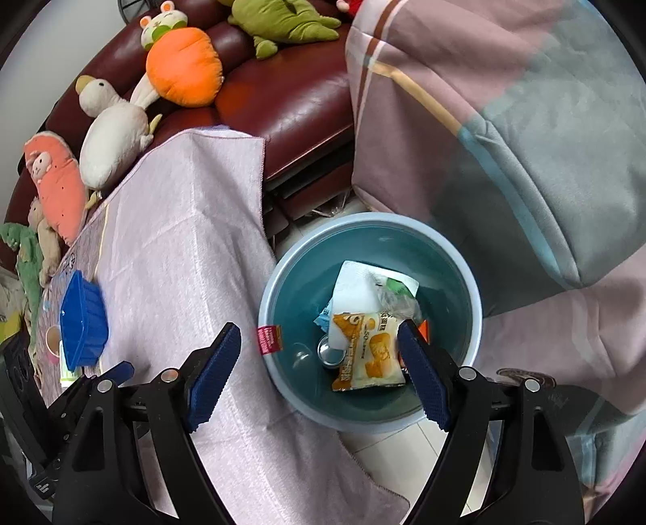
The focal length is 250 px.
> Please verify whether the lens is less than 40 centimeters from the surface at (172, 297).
yep
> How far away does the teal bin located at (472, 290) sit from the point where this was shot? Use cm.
20.9 centimeters
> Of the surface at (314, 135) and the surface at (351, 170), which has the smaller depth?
the surface at (314, 135)
